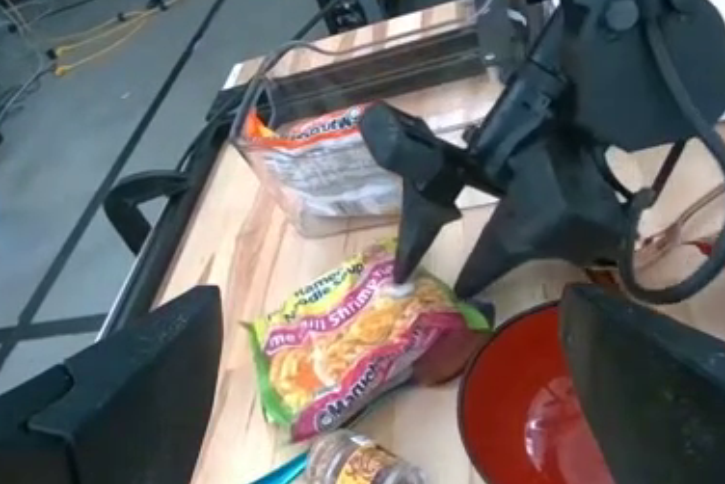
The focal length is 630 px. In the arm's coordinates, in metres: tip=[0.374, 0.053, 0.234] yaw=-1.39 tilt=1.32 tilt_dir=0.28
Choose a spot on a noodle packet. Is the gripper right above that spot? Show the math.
Noodle packet: pixel (351, 332)
Going straight down, the gripper lands: below the image
Gap right in the image: about -0.081 m
Gap up in the image: about 0.189 m
Image right, in the arm's axes = (cos(yaw), sin(yaw)) = (cos(-1.39), sin(-1.39)) = (0.180, -0.984)
Image up, in the arm's axes = (-sin(yaw), cos(yaw)) = (0.984, 0.180)
Move = gap right * image right + gap up * image up = -0.081 * (0.180, -0.984) + 0.189 * (0.984, 0.180) = (0.171, 0.114) m
Target = tip + move = (0.374, 0.053) + (0.171, 0.114) = (0.545, 0.167) m
Length of the move = sqrt(0.171^2 + 0.114^2) = 0.206 m
Lined up (within 0.02 m)? 0.206 >= 0.02, so no
